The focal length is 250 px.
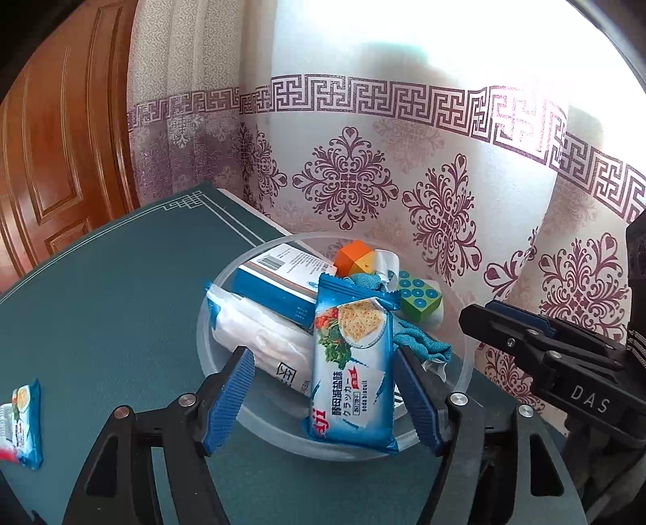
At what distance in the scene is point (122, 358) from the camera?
0.166 metres

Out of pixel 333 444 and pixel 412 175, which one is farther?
pixel 412 175

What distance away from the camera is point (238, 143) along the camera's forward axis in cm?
43.5

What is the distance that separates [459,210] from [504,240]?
6.6cm

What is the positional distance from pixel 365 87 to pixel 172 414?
0.344 metres

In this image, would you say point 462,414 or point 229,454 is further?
point 229,454

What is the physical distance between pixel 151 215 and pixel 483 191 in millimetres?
486

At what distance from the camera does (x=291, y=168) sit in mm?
297

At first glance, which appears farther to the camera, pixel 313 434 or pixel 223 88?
pixel 223 88

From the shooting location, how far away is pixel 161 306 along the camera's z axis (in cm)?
21.8

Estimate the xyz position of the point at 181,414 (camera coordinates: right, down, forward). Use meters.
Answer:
(-0.047, 0.043, 0.064)

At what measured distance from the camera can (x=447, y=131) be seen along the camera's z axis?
0.195 m

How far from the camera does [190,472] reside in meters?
0.043

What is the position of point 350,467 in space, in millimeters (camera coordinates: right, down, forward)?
(17, 121, 132)

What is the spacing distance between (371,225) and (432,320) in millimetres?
188

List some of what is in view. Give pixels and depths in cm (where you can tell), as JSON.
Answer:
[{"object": "blue cracker packet", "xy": [351, 363], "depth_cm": 12.7}, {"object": "clear round plastic bowl", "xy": [264, 410]}, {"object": "purple flowered curtain", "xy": [436, 210], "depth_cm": 24.6}, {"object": "dark green table", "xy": [120, 282], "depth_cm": 23.3}]

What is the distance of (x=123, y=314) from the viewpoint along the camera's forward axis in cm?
20.1

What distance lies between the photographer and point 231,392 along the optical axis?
8.6cm
